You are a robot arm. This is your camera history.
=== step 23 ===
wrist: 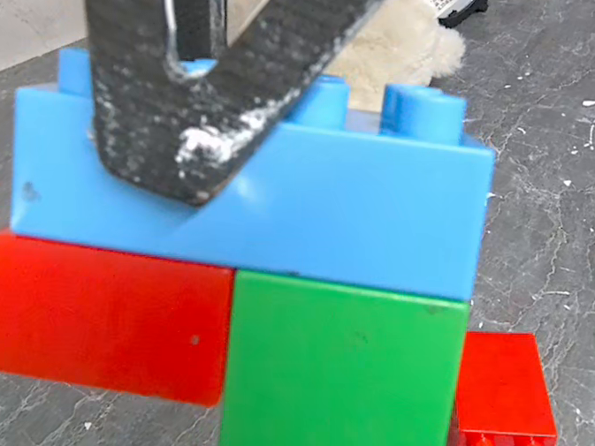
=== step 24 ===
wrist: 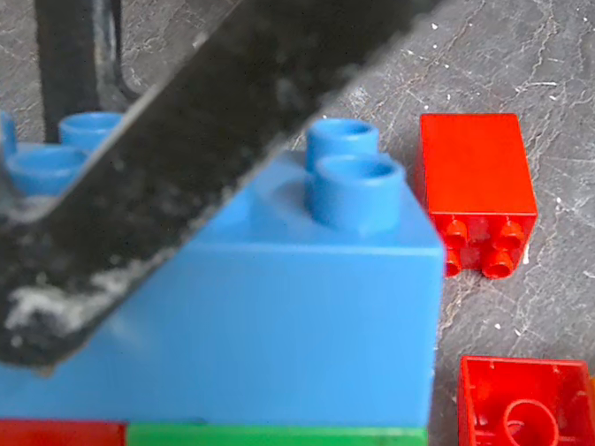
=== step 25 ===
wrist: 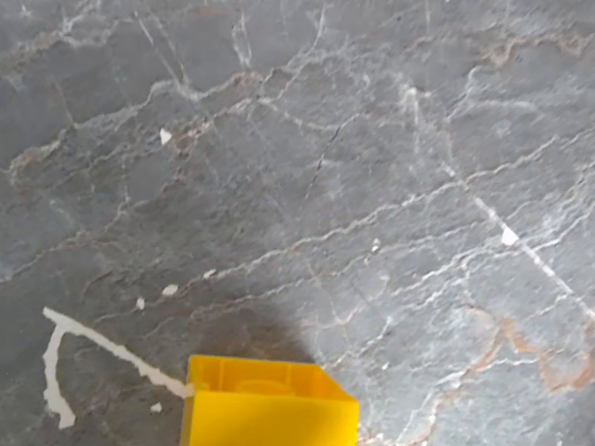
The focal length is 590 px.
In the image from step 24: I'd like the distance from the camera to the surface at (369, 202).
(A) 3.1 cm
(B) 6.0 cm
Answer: (B)
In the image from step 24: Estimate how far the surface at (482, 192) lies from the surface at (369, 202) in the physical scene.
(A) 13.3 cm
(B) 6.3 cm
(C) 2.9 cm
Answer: (A)
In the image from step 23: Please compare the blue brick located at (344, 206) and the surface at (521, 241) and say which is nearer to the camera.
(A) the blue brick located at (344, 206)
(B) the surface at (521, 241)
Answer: (A)
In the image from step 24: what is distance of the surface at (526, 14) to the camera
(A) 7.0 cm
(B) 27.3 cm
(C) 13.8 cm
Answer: (B)
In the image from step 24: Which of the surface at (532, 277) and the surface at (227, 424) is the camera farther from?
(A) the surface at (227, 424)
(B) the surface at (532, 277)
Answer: (B)
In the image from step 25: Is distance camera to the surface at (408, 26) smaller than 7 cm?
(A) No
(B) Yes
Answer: (A)
